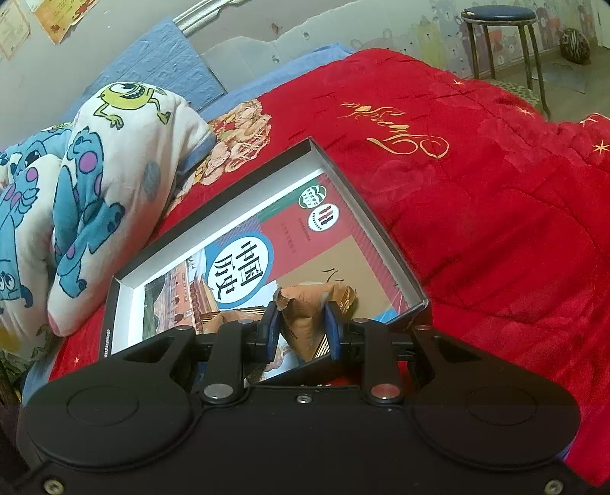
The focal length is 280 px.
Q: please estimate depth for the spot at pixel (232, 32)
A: 77.6cm
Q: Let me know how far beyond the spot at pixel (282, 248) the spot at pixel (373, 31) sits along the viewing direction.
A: 60.2cm
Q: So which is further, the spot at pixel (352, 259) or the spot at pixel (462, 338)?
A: The spot at pixel (352, 259)
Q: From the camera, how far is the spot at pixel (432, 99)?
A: 29.5cm
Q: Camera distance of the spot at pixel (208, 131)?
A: 50.9cm
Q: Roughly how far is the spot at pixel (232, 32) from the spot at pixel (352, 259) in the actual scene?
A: 97.6cm
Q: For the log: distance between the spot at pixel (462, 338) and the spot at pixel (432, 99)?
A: 28.8cm
